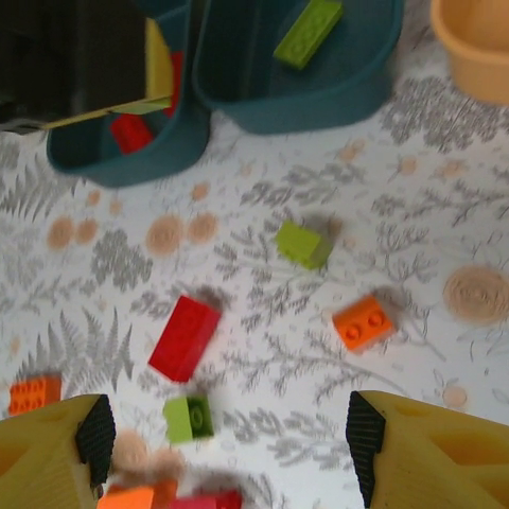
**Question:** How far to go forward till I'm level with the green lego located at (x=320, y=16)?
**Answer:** 34.9 cm.

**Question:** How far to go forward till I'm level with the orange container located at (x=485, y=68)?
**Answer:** 19.7 cm.

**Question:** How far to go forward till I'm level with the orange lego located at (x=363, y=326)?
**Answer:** 14.7 cm.

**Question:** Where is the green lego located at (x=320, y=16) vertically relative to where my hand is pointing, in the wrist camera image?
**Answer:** 10.9 cm up.

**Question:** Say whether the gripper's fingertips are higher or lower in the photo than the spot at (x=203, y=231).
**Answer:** Lower.

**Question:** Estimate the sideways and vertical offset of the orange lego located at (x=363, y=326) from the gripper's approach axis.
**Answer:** 8.7 cm right, 7.9 cm down.

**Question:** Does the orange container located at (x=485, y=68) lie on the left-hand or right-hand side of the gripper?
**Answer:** Right.

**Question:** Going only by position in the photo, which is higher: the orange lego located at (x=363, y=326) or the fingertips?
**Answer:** The orange lego located at (x=363, y=326).

